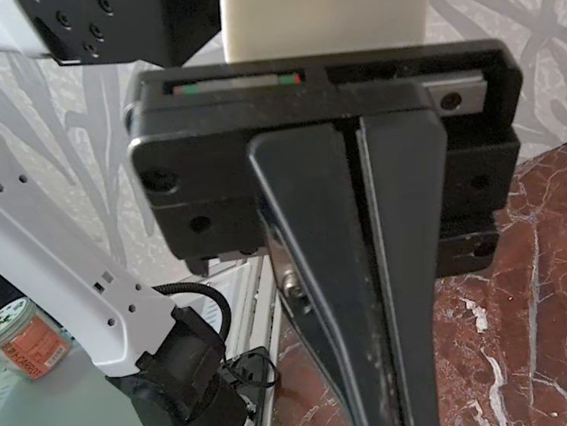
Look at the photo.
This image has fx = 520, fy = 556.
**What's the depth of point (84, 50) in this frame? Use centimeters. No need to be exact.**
23 cm.

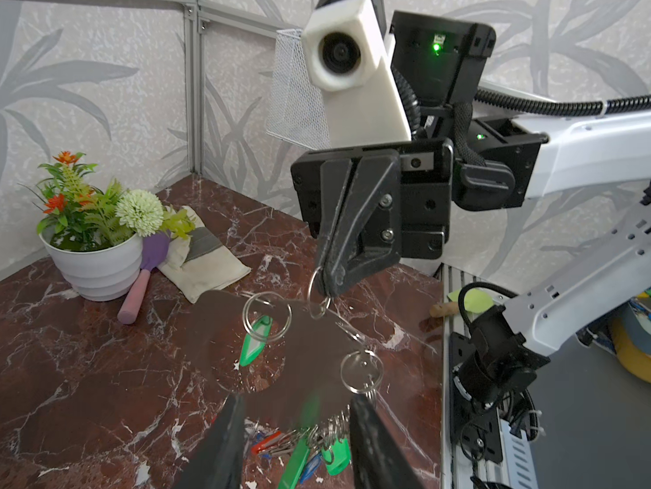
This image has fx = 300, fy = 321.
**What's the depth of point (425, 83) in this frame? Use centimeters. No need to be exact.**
23 cm.

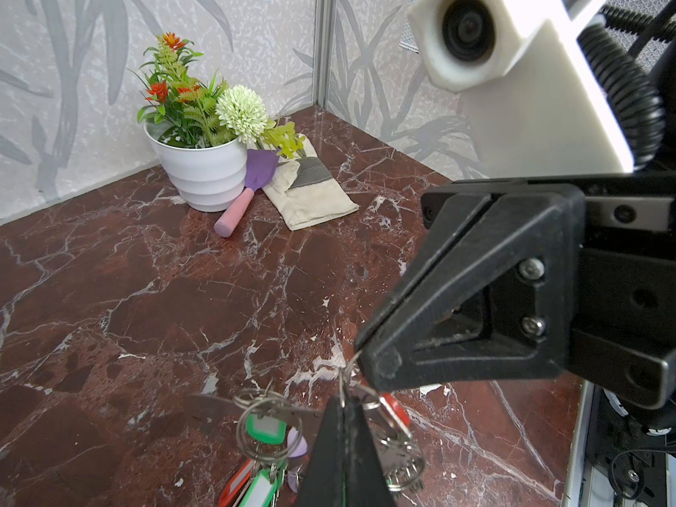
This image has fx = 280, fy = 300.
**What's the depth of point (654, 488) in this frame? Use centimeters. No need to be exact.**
28 cm.

